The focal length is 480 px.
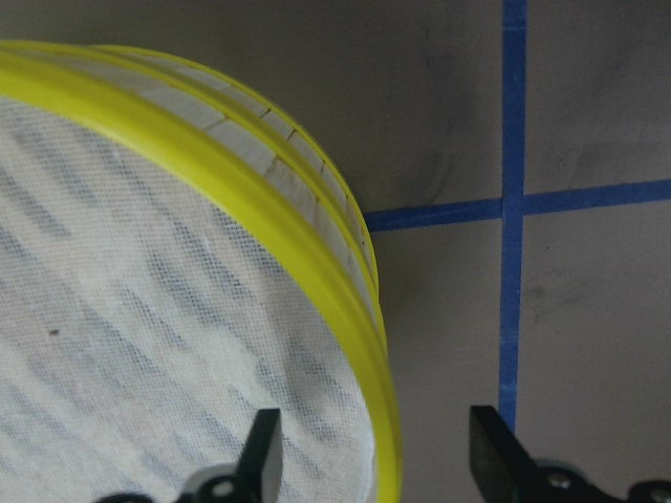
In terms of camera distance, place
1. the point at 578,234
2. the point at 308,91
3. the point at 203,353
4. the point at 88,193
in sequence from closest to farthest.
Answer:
the point at 88,193
the point at 203,353
the point at 308,91
the point at 578,234

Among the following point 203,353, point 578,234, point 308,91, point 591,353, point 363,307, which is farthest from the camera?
point 591,353

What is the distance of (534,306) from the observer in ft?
0.806

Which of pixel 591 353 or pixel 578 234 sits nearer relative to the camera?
pixel 578 234

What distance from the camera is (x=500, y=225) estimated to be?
0.230 m

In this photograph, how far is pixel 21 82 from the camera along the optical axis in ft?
0.291

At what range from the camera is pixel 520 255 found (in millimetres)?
235

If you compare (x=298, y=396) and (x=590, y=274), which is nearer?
(x=298, y=396)

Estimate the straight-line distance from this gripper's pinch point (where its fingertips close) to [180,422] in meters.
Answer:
0.066

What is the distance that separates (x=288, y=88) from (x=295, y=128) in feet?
0.058

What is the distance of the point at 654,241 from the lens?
23.3 cm

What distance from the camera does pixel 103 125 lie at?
9.2 centimetres

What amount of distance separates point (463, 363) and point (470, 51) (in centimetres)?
15.4

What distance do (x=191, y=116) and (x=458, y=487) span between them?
0.895ft

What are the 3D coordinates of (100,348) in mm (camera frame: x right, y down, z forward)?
(-77, 32, 155)

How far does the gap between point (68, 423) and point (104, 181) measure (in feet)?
0.296

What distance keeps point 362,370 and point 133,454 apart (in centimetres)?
10.7

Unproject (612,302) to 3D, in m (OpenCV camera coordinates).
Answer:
(0.137, 0.027, 0.245)

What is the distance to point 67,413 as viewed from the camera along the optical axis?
16.4cm

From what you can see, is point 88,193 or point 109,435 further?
point 109,435

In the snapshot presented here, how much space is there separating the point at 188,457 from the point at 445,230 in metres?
0.145

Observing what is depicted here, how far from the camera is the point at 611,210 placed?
22.7 cm

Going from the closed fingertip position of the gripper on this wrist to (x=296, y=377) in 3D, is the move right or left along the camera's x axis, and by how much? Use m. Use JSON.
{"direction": "left", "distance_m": 0.025}

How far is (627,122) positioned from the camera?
213mm

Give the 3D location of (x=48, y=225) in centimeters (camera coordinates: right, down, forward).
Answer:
(-8.4, -0.6, 13.8)

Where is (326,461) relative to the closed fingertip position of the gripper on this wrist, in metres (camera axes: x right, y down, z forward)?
(-0.016, 0.014, 0.009)

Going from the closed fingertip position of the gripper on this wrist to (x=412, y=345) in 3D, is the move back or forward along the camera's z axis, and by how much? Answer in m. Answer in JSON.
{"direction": "forward", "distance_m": 0.094}
